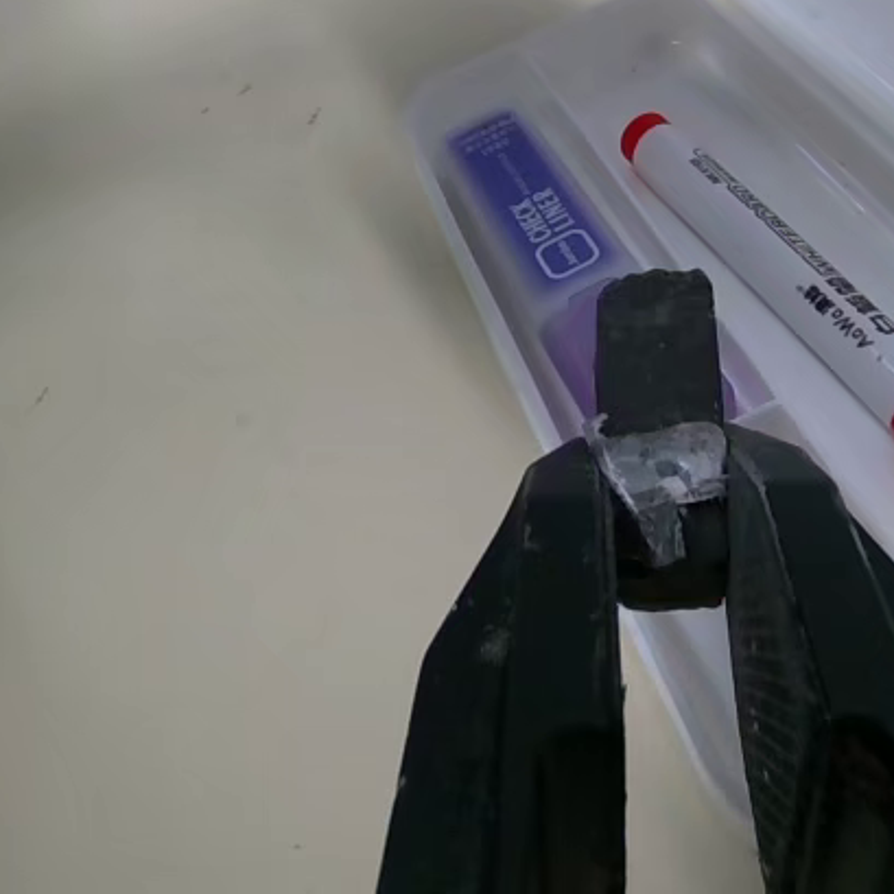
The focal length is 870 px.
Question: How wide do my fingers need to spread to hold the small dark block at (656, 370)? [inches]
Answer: Just about 0.6 inches.

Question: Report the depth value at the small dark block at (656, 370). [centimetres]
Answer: It's about 10.0 centimetres away.

